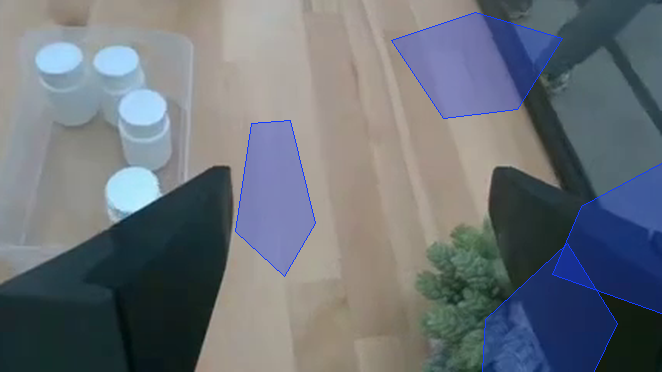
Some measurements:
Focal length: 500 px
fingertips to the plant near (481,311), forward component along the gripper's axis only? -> Measured along the approach axis, the fingertips are short of the plant near (481,311) by 15.1 cm.
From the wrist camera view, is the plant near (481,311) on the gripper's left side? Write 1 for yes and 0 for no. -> 0
